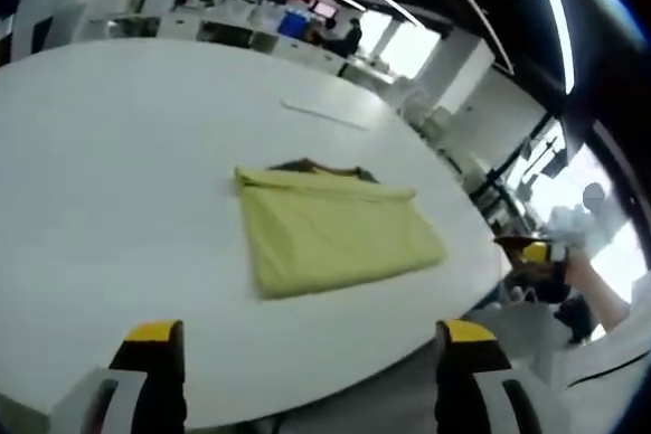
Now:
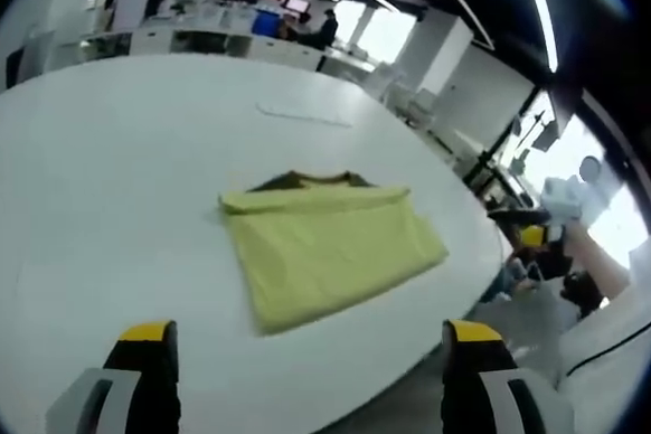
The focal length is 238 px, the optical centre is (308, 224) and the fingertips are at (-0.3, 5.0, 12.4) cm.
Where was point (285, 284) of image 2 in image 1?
[290, 256]
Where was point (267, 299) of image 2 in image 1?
[271, 266]
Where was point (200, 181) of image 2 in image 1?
[218, 155]
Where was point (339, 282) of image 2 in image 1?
[342, 263]
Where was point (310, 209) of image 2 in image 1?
[320, 194]
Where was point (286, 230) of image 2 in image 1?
[296, 208]
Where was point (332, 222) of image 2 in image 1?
[340, 208]
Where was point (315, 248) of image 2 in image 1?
[322, 229]
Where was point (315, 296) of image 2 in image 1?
[318, 272]
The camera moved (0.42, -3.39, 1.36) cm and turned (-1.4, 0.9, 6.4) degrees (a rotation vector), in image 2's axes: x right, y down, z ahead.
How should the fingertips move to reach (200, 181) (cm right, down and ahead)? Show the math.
Match in image 1: (218, 155)
Lens distortion: too large to triangulate
Estimated depth ≈ 31.0 cm
Right of the camera ≈ -15.3 cm
Down from the camera ≈ -6.0 cm
Offset = (right, down, depth) − fingertips = (-15.3, -6.0, 31.0) − (-0.3, 5.0, 12.4) = (-15.0, -11.0, 18.6) cm
Would the fingertips close on that exact spot? no
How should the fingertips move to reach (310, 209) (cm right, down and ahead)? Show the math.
Match in image 1: (320, 194)
Lens distortion: small
With the camera's turn undone = (320, 194) rotated by (1.4, -0.9, -6.4) degrees = (313, 187)
Shift in y = 187 − 209 = -22 px
Pixels from centre = 187 − 224 = -37 px
Depth = (focal length × move down − pixels from centre × move ahead) / shift = (238 × (-3.39) − (-37) × 1.36) / (-22) = (-806.82 − (-50.32)) / (-22) = -756.5 / (-22) = 34.4 cm
Right of the camera = (x − centre x) × depth / focal length = (310 − 308) × 34.4 / 238 = 0.3 cm
Down from the camera = (y − centre y) × depth / focal length = (209 − 224) × 34.4 / 238 = -2.2 cm
Offset = (right, down, depth) − fingertips = (0.3, -2.2, 34.4) − (-0.3, 5.0, 12.4) = (0.6, -7.2, 22.0) cm
Would the fingertips close on that exact spot? no
